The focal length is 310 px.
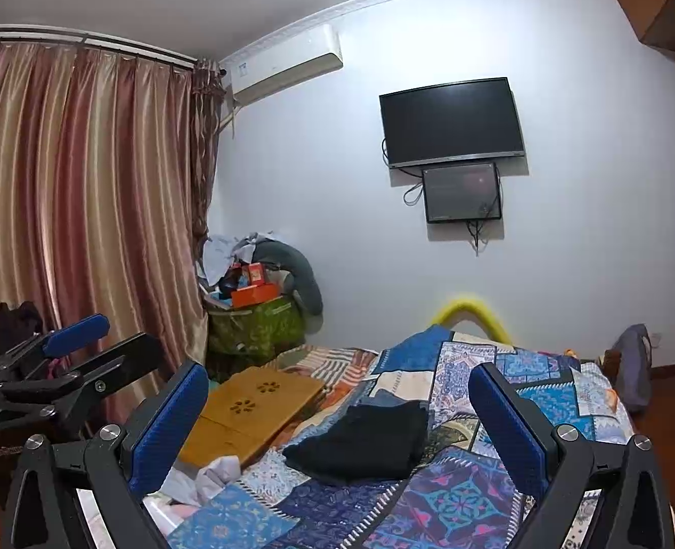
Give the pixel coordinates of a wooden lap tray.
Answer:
[250, 412]

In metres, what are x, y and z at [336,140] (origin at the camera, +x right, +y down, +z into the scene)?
(-0.003, -0.825, 1.802)

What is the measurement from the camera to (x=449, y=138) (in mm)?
1443

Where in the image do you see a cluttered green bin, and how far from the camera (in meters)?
[257,329], 1.685 meters

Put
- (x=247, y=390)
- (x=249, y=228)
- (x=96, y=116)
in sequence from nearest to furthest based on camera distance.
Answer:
(x=247, y=390) < (x=96, y=116) < (x=249, y=228)

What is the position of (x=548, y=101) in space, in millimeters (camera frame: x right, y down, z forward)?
(1129, -933, 1197)

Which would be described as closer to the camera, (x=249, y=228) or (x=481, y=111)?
(x=481, y=111)

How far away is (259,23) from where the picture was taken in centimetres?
166.6

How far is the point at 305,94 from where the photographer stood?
6.063ft

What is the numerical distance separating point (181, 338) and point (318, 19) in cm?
232.5

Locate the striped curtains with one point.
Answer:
(68,227)

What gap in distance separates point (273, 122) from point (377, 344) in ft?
5.469

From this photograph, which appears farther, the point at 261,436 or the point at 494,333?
the point at 494,333

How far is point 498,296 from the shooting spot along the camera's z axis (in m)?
1.525

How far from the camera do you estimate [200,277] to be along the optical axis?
1902 millimetres

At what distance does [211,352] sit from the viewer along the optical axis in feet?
6.358

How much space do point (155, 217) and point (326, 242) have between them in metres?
1.096

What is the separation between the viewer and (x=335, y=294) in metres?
1.971

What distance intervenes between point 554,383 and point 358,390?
0.555 m

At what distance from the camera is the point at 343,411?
786 millimetres
